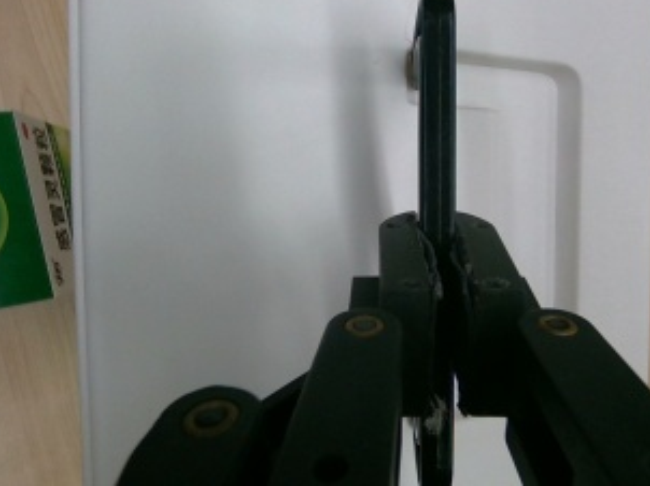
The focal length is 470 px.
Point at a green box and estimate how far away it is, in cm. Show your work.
Location: (5, 151)
Endpoints: (6, 112), (6, 306)
Size in the image = 306 - 112 = 194 px
True size ≈ 8.4 cm
Depth = focal length · true size / size in the image = 470 · 8.4 / 194 = 20.4 cm
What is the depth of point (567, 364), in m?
0.063
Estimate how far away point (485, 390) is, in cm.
8.0
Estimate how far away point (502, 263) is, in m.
0.086
